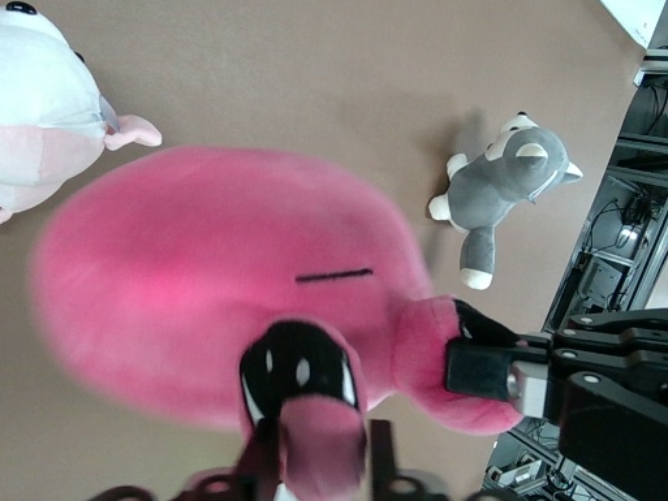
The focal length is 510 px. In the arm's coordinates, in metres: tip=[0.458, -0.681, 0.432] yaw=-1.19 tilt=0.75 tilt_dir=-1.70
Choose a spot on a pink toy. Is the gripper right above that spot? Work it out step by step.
Pink toy: pixel (223, 288)
Where the gripper would land: (52, 202)
Gap right in the picture ≈ 0.004 m
Gap up in the picture ≈ 0.038 m (measured parallel to the ground, though from here the point appears below the landing spot)
Picture right, in the arm's axes = (cos(yaw), sin(yaw)) = (cos(-1.19), sin(-1.19)) = (0.372, -0.928)
Picture up, in the arm's axes = (-sin(yaw), cos(yaw)) = (0.928, 0.372)
Move = gap right * picture right + gap up * picture up = 0.004 * (0.372, -0.928) + 0.038 * (0.928, 0.372) = (0.037, 0.010) m
New position = tip + move = (0.458, -0.681) + (0.037, 0.010) = (0.495, -0.671) m
Length of the move = sqrt(0.037^2 + 0.010^2) = 0.038 m
Lined up (within 0.02 m)? 0.038 >= 0.02, so no
